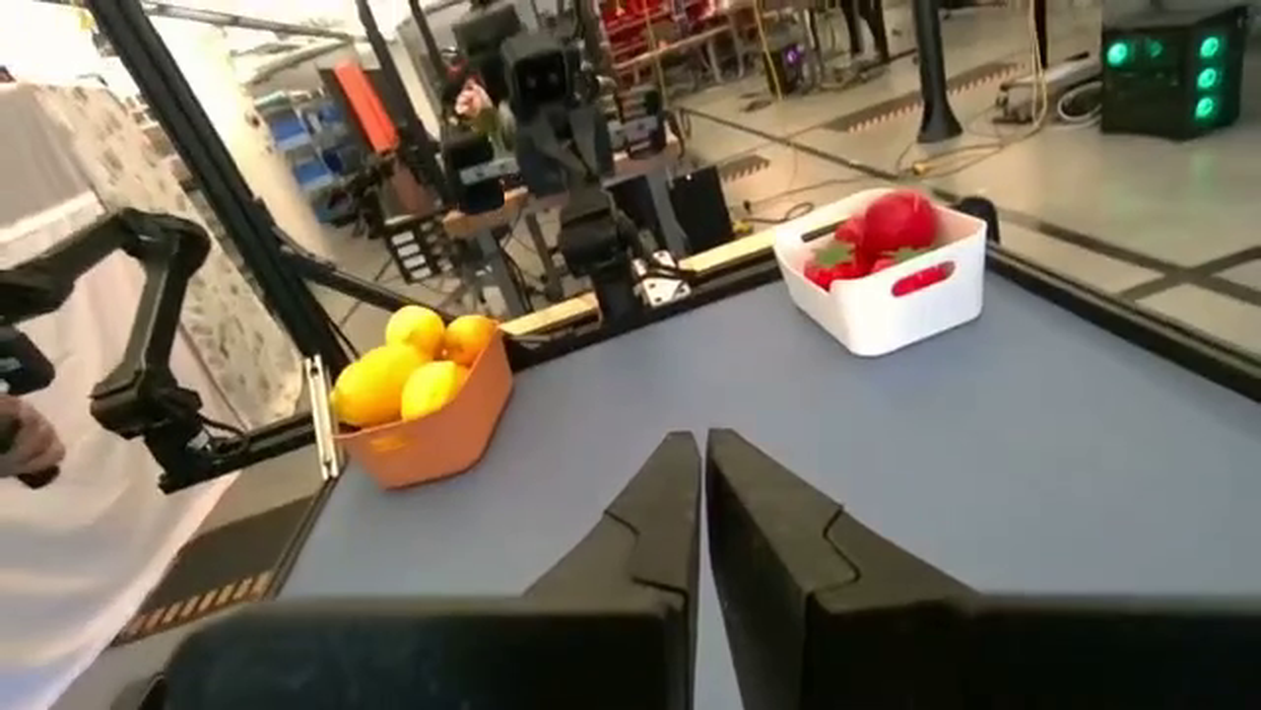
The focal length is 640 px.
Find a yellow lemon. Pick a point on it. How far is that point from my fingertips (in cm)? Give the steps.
Where the fingertips would meet: pixel (690, 462), depth ~ 10.9 cm
Yellow lemon: pixel (414, 328), depth ~ 72.6 cm
Ahead = object depth - fingertip depth = 72.6 - 10.9 = 61.7 cm
Right of the fingertips ~ -25.2 cm
Down from the fingertips ~ -4.7 cm
Distance = sqrt(ahead**2 + right**2 + down**2) = sqrt(61.7**2 + (-25.2)**2 + (-4.7)**2) = 66.8 cm
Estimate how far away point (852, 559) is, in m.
0.064
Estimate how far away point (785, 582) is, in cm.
6.4
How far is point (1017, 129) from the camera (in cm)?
346.2
